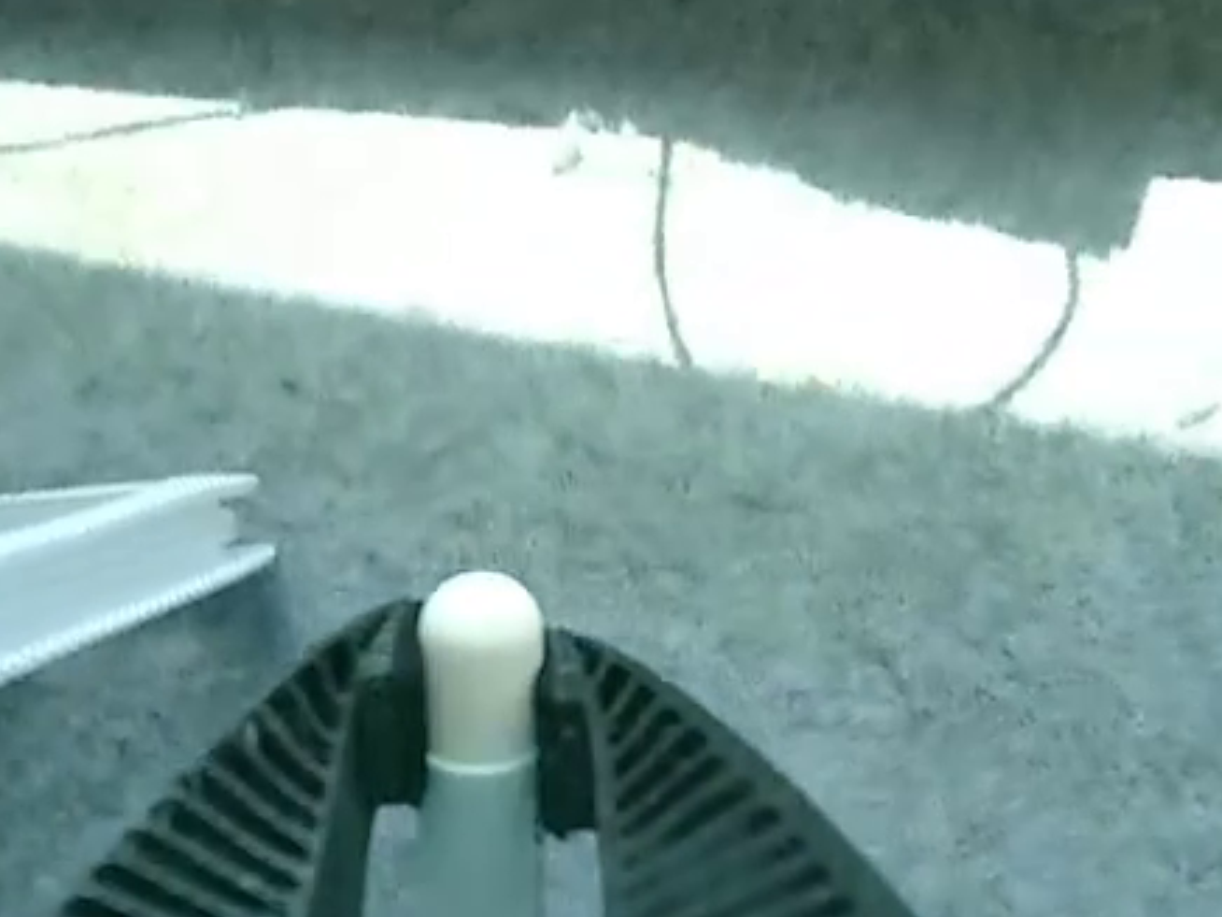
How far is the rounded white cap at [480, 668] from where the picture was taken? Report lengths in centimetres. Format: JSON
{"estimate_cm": 11.9}
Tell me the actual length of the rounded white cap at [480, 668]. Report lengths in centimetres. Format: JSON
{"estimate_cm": 1.8}
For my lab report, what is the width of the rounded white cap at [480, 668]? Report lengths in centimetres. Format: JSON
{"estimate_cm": 1.1}
